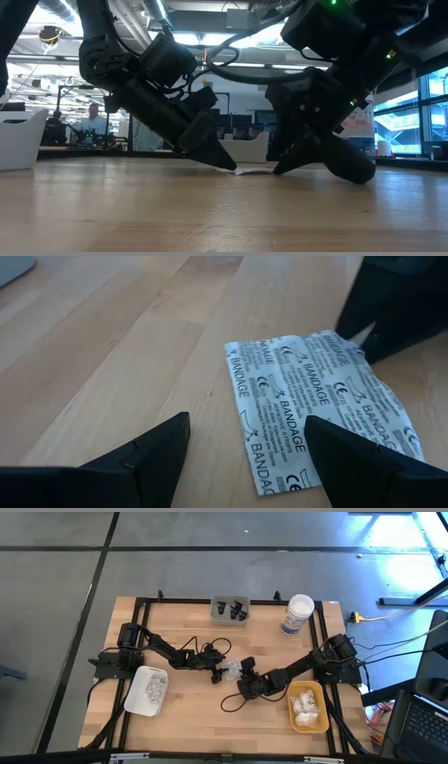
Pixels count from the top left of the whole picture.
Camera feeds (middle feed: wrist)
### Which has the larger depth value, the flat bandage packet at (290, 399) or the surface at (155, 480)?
The flat bandage packet at (290, 399)

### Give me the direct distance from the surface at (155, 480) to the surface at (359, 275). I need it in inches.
Roughly 5.8 inches

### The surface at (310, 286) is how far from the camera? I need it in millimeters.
Roughly 156 millimeters

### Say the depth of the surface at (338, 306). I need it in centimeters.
Roughly 14.6 centimeters

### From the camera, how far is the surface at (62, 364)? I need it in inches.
Roughly 4.4 inches

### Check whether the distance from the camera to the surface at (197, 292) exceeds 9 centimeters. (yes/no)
Yes

